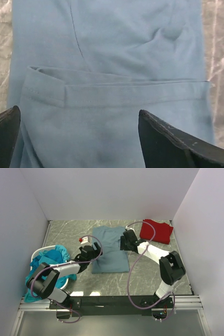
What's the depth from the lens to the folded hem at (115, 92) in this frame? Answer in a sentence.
Measured from the camera, the folded hem at (115, 92) is 26.1 centimeters away.
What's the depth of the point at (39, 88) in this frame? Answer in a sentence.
Measured from the camera, the point at (39, 88) is 21.3 centimeters away.
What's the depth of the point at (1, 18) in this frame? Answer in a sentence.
Measured from the camera, the point at (1, 18) is 20.6 centimeters away.
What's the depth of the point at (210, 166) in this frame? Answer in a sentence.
Measured from the camera, the point at (210, 166) is 6.5 centimeters away.
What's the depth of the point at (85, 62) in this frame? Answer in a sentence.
Measured from the camera, the point at (85, 62) is 24.8 centimeters away.
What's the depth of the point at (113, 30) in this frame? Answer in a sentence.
Measured from the camera, the point at (113, 30) is 27.9 centimeters away.
